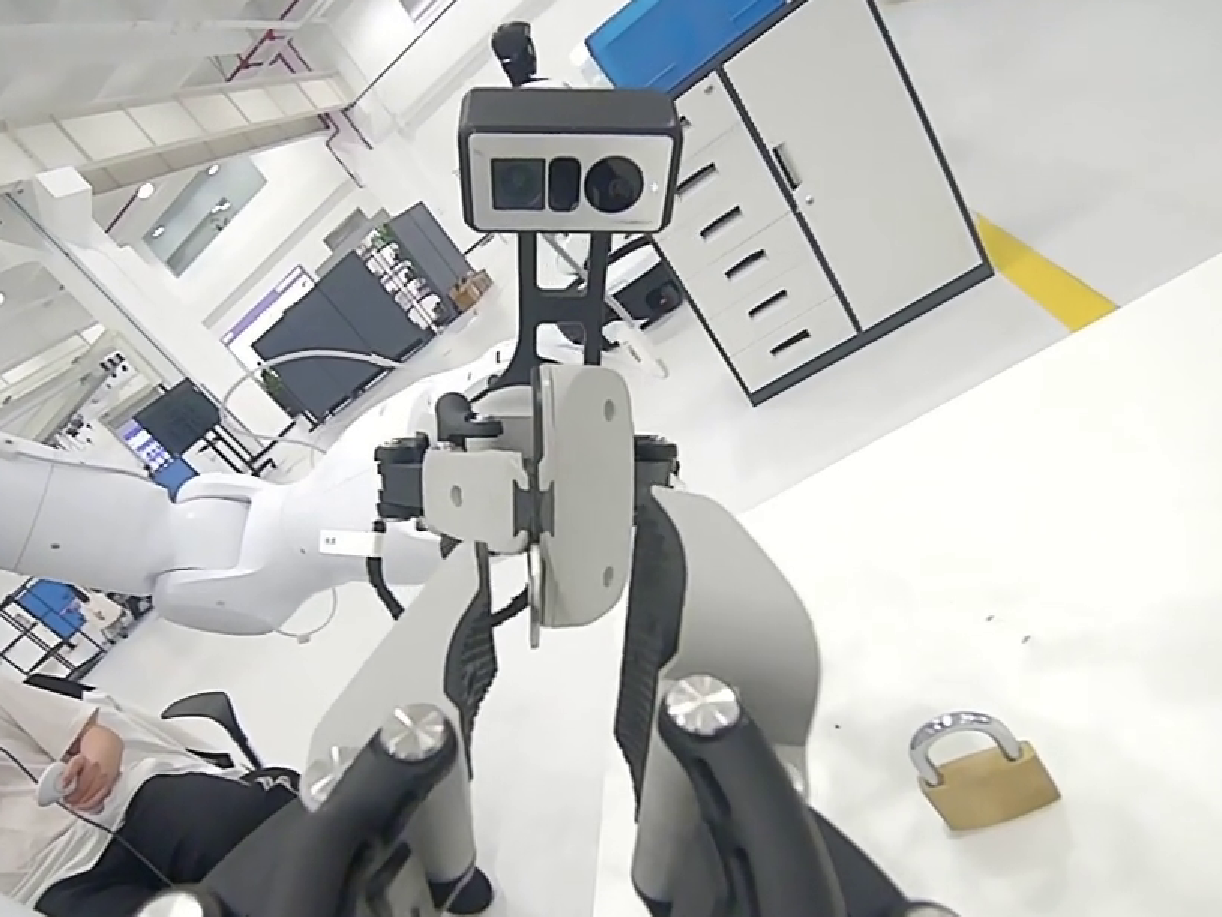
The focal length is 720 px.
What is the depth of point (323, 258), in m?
6.132
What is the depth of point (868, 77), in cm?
185.4
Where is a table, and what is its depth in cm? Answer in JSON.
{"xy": [1203, 467], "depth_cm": 33.2}
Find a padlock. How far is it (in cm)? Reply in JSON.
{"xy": [985, 785], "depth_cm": 27.9}
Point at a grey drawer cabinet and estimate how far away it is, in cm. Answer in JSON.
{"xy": [827, 195], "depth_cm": 202.0}
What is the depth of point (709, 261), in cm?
216.2
